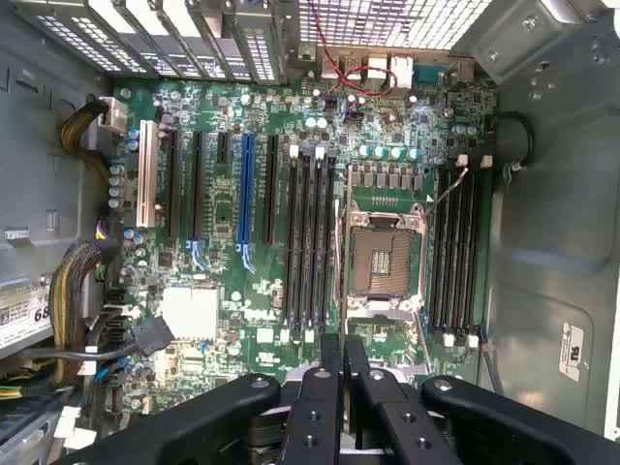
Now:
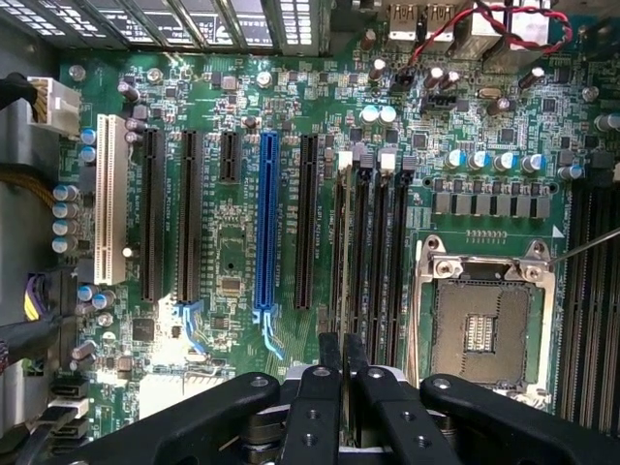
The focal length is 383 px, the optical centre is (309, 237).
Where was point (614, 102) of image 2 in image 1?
[464, 118]
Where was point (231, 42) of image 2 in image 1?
[224, 75]
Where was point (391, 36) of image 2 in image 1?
[323, 75]
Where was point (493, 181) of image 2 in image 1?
[389, 166]
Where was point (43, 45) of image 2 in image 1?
[105, 75]
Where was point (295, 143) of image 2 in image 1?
[265, 140]
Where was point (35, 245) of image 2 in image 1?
[96, 203]
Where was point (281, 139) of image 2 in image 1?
[256, 137]
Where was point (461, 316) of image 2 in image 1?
[368, 251]
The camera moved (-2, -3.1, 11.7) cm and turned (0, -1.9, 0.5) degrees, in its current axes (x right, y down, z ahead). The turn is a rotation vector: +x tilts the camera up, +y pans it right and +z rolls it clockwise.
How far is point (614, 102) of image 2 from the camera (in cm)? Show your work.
Match in image 1: (464, 118)
Lens distortion: small
Without the rotation = (464, 118) rotated by (0, 1.9, -0.5) degrees = (478, 115)
Disparity in x = 478 - 614 = -136 px
Pixels from centre = 478 - 309 = 169 px
Depth = (focal length · move right - pixels from centre · move ahead) / disparity = (383 · (-2) - 169 · 11.7) / (-136) = (-766 - 1977.3) / (-136) = -2743.3 / (-136) = 20.2 cm
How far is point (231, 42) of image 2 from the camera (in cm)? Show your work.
Match in image 1: (224, 75)
Lens distortion: small
Without the rotation = (224, 75) rotated by (0, 1.9, -0.5) degrees = (236, 77)
Disparity in y = 77 - 42 = 35 px
Pixels from centre = 77 - 237 = -160 px
Depth = (focal length · move down - pixels from centre · move ahead) / disparity = (383 · (-3.1) - (-160) · 11.7) / 35 = (-1187.3 - (-1872)) / 35 = 684.7 / 35 = 19.6 cm
